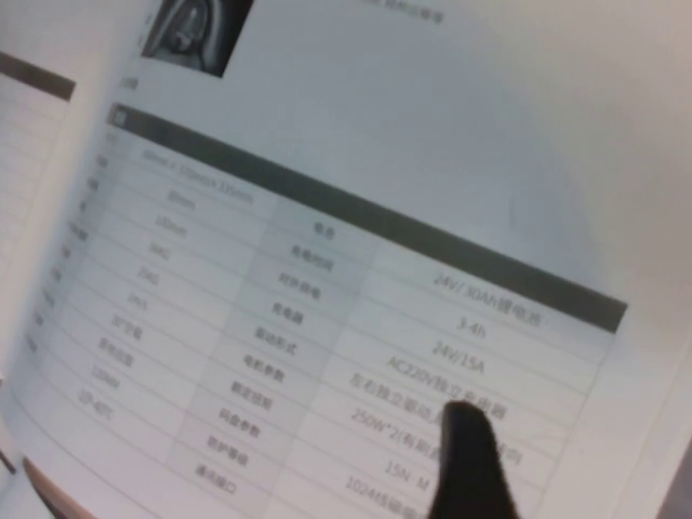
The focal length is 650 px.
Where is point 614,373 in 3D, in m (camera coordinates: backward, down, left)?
(-0.150, 0.023, -0.061)

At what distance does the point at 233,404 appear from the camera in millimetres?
175

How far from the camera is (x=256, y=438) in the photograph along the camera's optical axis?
172 millimetres

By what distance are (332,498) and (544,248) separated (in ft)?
0.264

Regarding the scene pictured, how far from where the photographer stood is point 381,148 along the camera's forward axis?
0.558ft

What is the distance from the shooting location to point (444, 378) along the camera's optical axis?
0.159 metres

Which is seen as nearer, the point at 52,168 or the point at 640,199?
the point at 640,199

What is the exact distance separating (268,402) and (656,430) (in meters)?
0.093

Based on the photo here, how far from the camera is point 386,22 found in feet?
0.573

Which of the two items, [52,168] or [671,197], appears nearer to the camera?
[671,197]

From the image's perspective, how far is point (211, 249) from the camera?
0.183m

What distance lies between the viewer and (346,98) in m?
0.175

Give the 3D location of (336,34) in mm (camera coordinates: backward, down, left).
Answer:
(-179, -65, 2)

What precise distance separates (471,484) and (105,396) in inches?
5.27

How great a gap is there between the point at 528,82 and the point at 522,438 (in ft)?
0.282

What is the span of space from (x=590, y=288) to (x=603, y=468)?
0.134ft

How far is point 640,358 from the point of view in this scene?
0.489 ft

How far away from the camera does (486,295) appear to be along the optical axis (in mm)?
159

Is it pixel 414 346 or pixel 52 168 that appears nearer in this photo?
pixel 414 346

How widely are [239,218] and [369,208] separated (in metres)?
0.037

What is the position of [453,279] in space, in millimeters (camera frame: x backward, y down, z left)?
(-161, 1, -27)
